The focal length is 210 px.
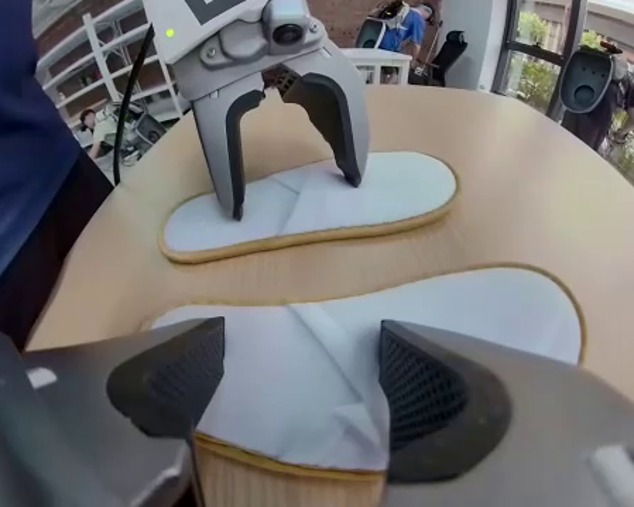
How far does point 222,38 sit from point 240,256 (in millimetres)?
153

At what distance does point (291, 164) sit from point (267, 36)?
5.06 inches

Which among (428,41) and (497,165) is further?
(428,41)

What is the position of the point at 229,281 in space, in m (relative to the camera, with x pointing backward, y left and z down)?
(-0.135, 0.058, 0.020)

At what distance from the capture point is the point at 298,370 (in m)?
0.10

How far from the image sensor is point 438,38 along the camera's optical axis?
5.766 feet

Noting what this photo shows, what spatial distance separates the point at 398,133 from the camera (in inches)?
9.80

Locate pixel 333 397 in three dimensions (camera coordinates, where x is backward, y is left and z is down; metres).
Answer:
(-0.089, -0.008, 0.065)

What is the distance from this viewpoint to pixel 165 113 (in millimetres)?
2362

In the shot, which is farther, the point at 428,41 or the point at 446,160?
the point at 428,41

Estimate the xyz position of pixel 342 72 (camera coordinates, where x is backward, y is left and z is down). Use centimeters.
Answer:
(-12.3, -2.1, -13.4)

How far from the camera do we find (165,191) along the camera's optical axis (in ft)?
0.65

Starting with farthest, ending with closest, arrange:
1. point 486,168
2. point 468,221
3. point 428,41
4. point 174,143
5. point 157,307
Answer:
point 428,41
point 174,143
point 486,168
point 468,221
point 157,307

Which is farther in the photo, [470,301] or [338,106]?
[338,106]

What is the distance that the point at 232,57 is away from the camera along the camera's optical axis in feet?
0.31

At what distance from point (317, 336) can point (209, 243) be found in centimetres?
10.4

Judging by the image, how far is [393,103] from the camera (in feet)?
1.07

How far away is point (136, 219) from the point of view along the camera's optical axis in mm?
175

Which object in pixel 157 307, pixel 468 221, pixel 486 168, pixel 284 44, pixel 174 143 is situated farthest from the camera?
pixel 174 143

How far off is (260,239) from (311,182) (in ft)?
0.23

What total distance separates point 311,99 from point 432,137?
7.31 inches

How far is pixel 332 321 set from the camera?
0.354ft

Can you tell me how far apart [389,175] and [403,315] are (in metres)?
0.13
